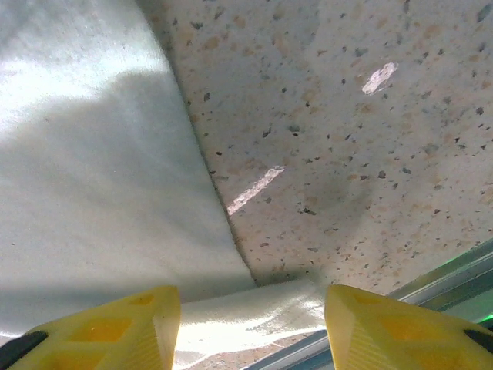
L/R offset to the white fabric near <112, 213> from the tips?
Left: 5.0cm
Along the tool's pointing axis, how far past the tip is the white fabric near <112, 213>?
About 2.4cm
